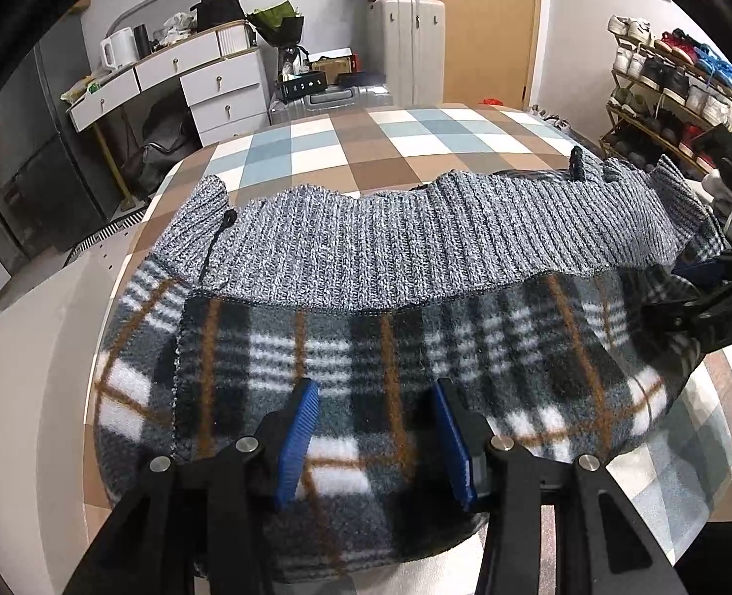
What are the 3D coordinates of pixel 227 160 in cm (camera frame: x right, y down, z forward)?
(-19.1, -19.0, 36.0)

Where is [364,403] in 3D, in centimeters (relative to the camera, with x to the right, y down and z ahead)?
(-0.1, 4.0, 11.0)

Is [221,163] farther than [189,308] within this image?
Yes

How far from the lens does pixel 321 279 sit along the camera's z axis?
135 mm

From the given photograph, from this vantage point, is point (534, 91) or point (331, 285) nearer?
point (331, 285)

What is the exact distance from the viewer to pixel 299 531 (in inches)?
3.21

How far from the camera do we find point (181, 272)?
0.428ft

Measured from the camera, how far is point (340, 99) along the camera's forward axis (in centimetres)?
91.1

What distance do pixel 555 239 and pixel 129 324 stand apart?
0.216 metres

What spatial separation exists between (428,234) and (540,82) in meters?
2.263

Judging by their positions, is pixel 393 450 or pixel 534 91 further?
pixel 534 91

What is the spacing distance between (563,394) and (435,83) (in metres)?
1.412

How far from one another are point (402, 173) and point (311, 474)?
0.904ft

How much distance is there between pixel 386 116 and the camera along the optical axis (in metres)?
0.415

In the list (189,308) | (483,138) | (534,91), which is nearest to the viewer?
(189,308)

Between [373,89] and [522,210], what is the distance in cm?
104.4

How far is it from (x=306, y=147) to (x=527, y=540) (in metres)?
0.409

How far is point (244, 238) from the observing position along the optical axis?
14.3cm

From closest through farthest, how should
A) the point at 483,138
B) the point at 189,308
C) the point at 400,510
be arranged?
the point at 400,510, the point at 189,308, the point at 483,138

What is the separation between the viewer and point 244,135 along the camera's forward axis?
0.421 metres

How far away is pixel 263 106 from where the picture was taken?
1.052 meters

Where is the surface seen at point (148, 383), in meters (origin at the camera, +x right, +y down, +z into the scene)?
(-0.091, 0.034, 0.100)

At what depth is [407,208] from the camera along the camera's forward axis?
5.98 inches
